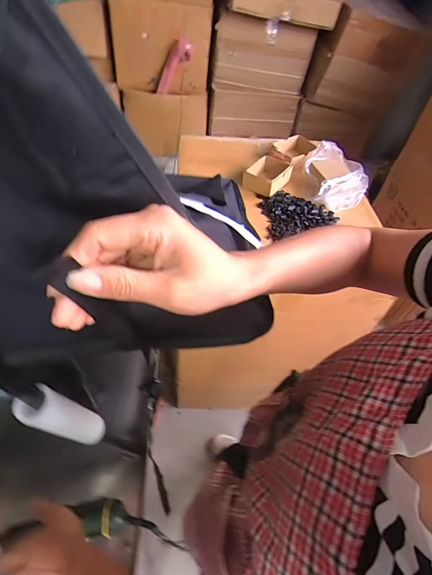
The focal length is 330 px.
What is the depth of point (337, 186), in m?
1.02
